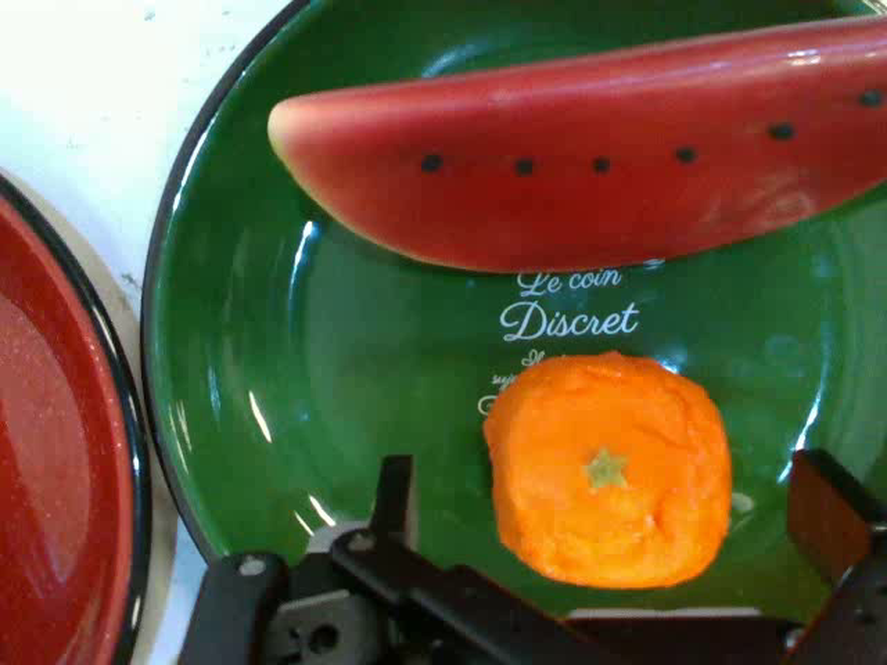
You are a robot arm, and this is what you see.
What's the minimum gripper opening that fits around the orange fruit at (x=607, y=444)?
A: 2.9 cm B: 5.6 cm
B
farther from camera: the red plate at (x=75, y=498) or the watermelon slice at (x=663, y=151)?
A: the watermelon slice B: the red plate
B
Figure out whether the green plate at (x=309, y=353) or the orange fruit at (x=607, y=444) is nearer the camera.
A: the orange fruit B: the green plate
A
